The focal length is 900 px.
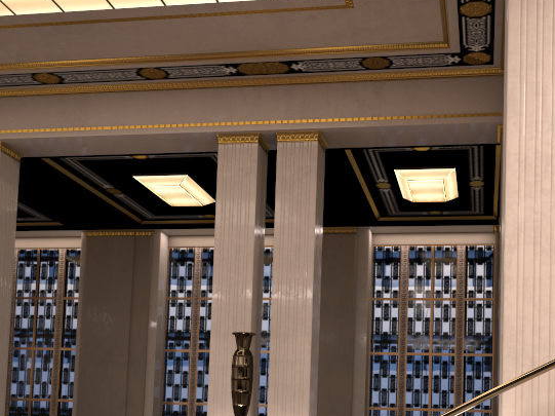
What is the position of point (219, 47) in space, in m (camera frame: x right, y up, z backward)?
(-0.91, 2.47, -14.96)

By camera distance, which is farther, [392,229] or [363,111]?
[392,229]

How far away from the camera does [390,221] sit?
21.6 metres

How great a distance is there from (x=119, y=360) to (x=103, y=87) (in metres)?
8.38

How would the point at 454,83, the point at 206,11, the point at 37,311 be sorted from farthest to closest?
1. the point at 37,311
2. the point at 454,83
3. the point at 206,11

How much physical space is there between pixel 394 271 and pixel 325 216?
2463mm

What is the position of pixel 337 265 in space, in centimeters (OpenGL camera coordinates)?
(143, -138, -2182)

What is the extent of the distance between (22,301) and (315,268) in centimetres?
1175

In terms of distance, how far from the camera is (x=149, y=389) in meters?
22.2

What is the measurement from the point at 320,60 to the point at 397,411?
31.9 feet

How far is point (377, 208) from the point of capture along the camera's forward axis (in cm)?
2075

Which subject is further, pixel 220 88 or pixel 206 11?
pixel 220 88

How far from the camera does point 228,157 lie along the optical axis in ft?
51.9

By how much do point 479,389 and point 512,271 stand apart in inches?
544

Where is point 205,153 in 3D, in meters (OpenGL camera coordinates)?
(-1.30, 0.96, -16.99)

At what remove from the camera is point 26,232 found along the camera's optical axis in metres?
24.0

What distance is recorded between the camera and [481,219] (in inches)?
832

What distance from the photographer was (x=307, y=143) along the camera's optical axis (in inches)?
613

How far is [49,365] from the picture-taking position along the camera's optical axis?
2354 cm

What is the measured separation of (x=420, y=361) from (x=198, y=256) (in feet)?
20.6

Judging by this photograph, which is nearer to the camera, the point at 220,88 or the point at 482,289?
the point at 220,88

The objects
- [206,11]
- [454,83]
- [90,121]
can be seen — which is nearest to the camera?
[206,11]

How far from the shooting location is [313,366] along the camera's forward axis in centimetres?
1484
